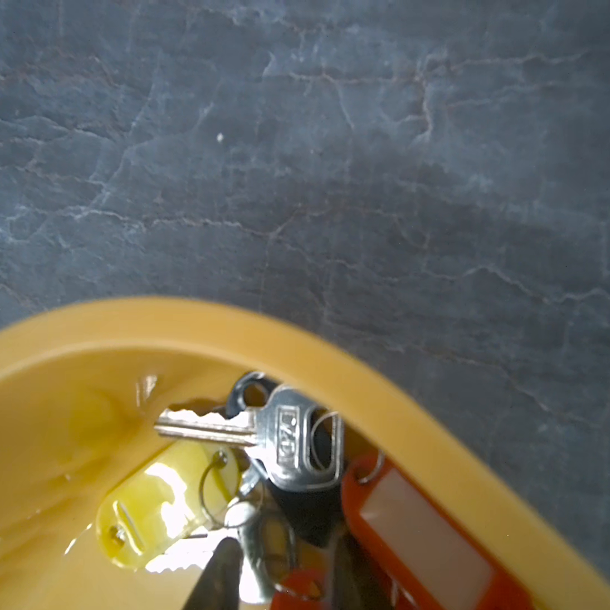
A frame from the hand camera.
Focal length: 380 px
Q: Which side edge of the image, left or right, would the yellow-tagged key seen at x=150, y=511 reach first if pushed sideways along the shortest route out?
A: left
Q: An arm moving in from the image's left side grabs the first object it reaches horizontally. Which is it, the red-tagged key seen at x=466, y=604 or the yellow-tagged key seen at x=150, y=511?
A: the yellow-tagged key
Q: Assuming x increases rightward, does the red-tagged key seen at x=466, y=604 have a smaller x-coordinate than the image's centre pixel?
A: no
Q: Suppose the picture is drawn on a screen starting at its bottom row. Which shows up first, the yellow-tagged key seen at x=150, y=511 or the red-tagged key seen at x=466, y=604?
A: the red-tagged key
